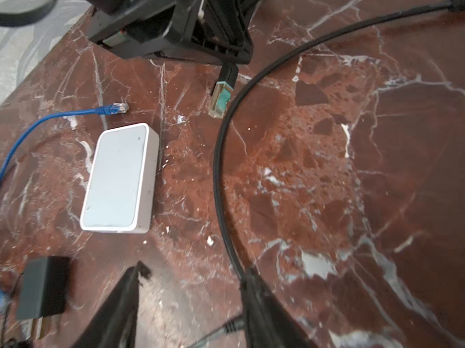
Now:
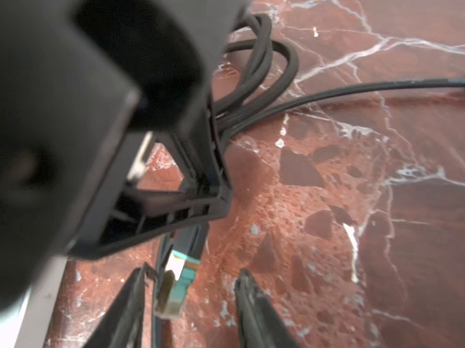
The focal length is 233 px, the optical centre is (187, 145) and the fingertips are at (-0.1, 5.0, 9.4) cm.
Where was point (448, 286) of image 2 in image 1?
[411, 149]
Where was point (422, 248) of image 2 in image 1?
[397, 130]
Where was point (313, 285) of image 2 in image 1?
[318, 163]
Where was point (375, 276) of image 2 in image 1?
[361, 152]
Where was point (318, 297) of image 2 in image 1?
[321, 169]
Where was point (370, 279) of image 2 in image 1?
[357, 154]
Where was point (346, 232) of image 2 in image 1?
[343, 129]
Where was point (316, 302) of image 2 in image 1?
[319, 172]
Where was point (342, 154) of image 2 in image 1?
[343, 78]
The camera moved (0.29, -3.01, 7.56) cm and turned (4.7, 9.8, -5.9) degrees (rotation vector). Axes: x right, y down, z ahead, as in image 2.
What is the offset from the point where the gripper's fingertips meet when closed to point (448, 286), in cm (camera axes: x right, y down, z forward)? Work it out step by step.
In image 1: (411, 149)
Lens distortion: small
Corrected for the turn = (411, 149) rotated by (-4.7, -9.8, 5.9) degrees = (344, 185)
Shift in x = 344 - 448 = -104 px
Pixels from centre = 344 - 187 = 157 px
Depth = (focal length * move right - pixels from centre * move ahead) / shift = (233 * 0.29 - 157 * 7.56) / (-104) = (67.57 - 1186.92) / (-104) = -1119.35 / (-104) = 10.8 cm
Right of the camera: about 12.2 cm
Down from the camera: about 6.1 cm
Offset = (right, down, depth) - fingertips = (12.2, 6.1, 10.8) - (-0.1, 5.0, 9.4) = (12.3, 1.1, 1.4) cm
Would closing now pinch that exact spot? no
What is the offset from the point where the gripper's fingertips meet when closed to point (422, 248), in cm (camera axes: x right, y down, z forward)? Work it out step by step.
In image 1: (397, 130)
Lens distortion: small
Corrected for the turn = (397, 130) rotated by (-4.7, -9.8, 5.9) degrees = (334, 167)
Shift in x = 334 - 422 = -88 px
Pixels from centre = 334 - 187 = 147 px
Depth = (focal length * move right - pixels from centre * move ahead) / shift = (233 * 0.29 - 147 * 7.56) / (-88) = (67.57 - 1111.32) / (-88) = -1043.75 / (-88) = 11.9 cm
Right of the camera: about 12.1 cm
Down from the camera: about 4.9 cm
Offset = (right, down, depth) - fingertips = (12.1, 4.9, 11.9) - (-0.1, 5.0, 9.4) = (12.2, -0.1, 2.5) cm
Would closing now pinch that exact spot? no
